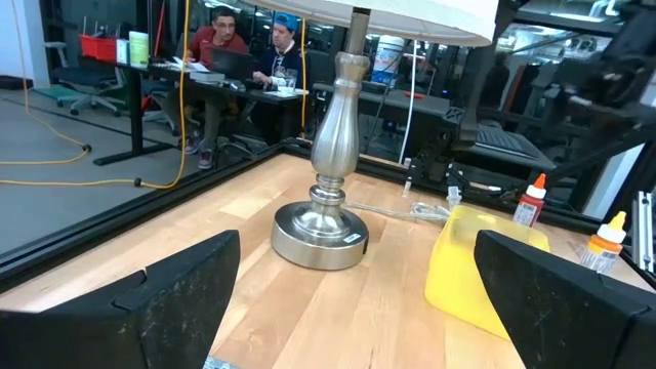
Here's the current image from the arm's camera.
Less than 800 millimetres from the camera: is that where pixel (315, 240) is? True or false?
true
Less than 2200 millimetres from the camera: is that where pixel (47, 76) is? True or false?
false
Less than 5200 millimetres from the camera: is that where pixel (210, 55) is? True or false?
true
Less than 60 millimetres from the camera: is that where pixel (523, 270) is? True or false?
false
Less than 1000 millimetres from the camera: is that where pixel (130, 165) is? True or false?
false
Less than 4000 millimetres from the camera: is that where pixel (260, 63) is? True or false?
true
